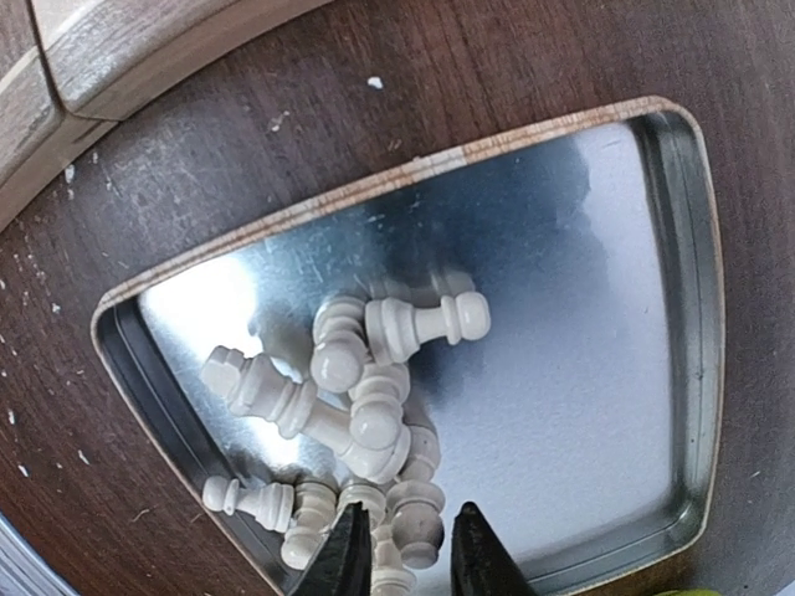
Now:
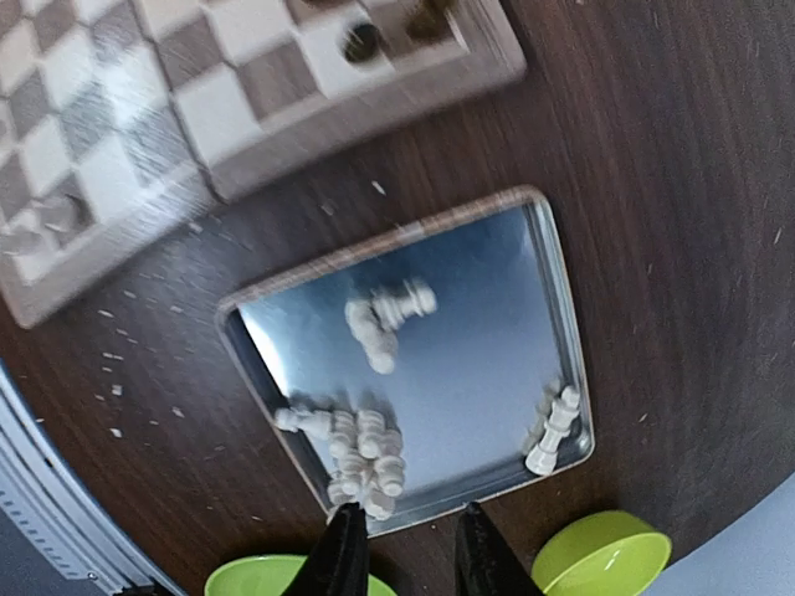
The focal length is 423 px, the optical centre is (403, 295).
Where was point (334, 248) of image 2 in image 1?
[291, 202]
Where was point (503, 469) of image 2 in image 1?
[564, 554]
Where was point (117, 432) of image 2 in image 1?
[25, 468]
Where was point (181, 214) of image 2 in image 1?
[14, 149]
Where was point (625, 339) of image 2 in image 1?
[761, 369]
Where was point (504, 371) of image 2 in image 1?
[591, 426]
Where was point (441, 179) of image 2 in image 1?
[500, 71]
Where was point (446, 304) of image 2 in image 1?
[504, 313]
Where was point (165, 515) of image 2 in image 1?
[101, 570]
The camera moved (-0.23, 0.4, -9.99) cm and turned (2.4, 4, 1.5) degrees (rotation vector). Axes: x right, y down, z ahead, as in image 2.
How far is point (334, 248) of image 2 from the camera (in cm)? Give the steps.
Same point in image 1: (291, 202)
Lens distortion: small
Corrected for the turn = (291, 202) rotated by (-2.4, -4, -1.5) degrees = (258, 222)
Parallax in x = 258 - 334 = -76 px
Pixels from centre = 258 - 403 = -145 px
Depth = (focal length * move right - pixels from centre * move ahead) / parallax = (423 * (-0.23) - (-145) * (-9.99)) / (-76) = (-97.29 - 1448.55) / (-76) = -1545.84 / (-76) = 20.3 cm
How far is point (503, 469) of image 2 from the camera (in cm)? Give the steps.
Same point in image 1: (564, 554)
Lens distortion: too large to triangulate
Depth ≈ 24.6 cm
